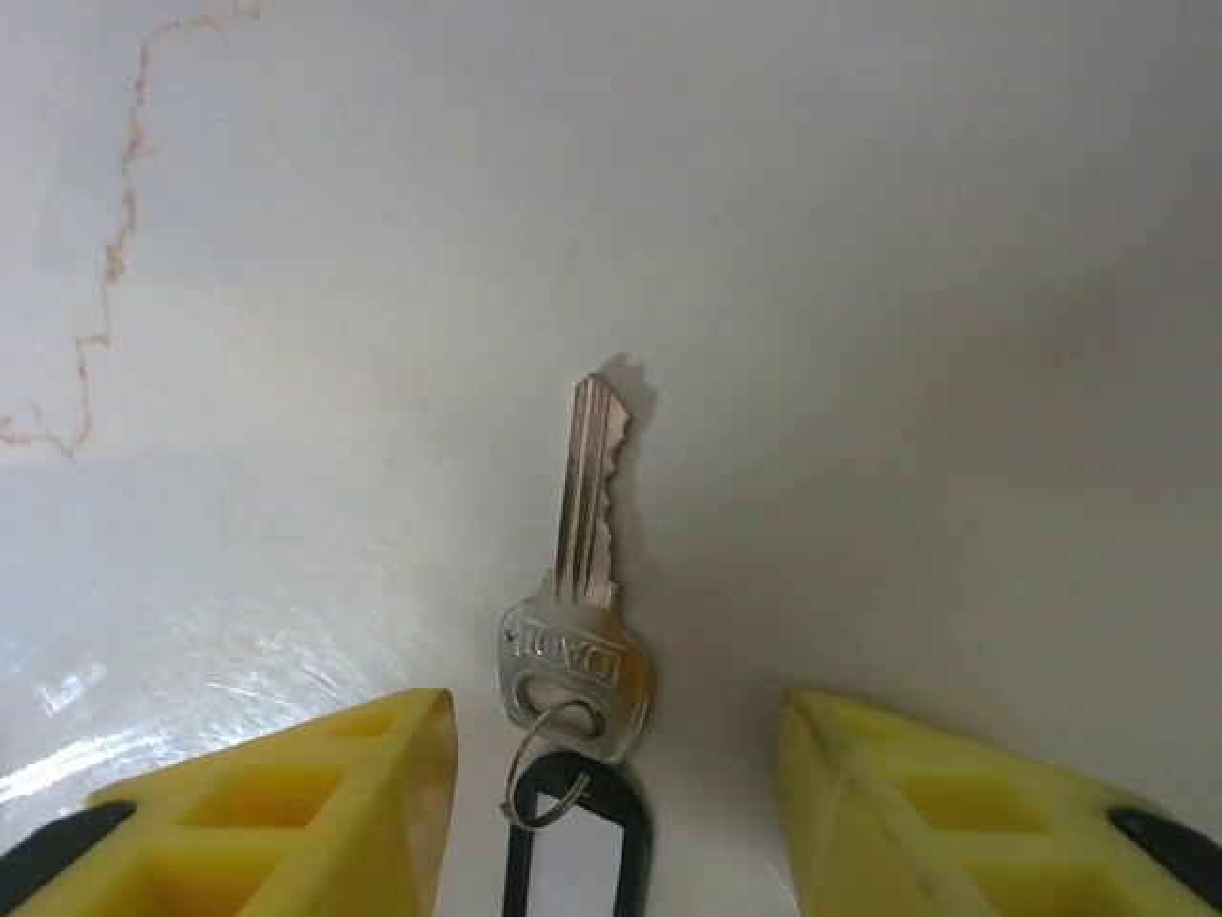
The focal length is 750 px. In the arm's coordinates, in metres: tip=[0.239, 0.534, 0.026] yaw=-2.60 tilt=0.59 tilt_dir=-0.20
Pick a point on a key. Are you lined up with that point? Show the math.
Key: at (566, 644)
Where the gripper would land: (634, 712)
Offset right in the picture: about -0.010 m
Offset up in the picture: about 0.007 m
Picture right, in the arm's axes = (cos(yaw), sin(yaw)) = (cos(-2.60), sin(-2.60)) = (-0.857, -0.516)
Picture up, in the arm's axes = (-sin(yaw), cos(yaw)) = (0.516, -0.857)
Move = offset right * picture right + offset up * picture up = -0.010 * (-0.857, -0.516) + 0.007 * (0.516, -0.857) = (0.012, -0.001) m
Goal = tip + move = (0.239, 0.534) + (0.012, -0.001) = (0.251, 0.533) m
Length of the move = sqrt(0.012^2 + (-0.001)^2) = 0.012 m
Lined up (within 0.02 m)? 0.012 < 0.02, so yes
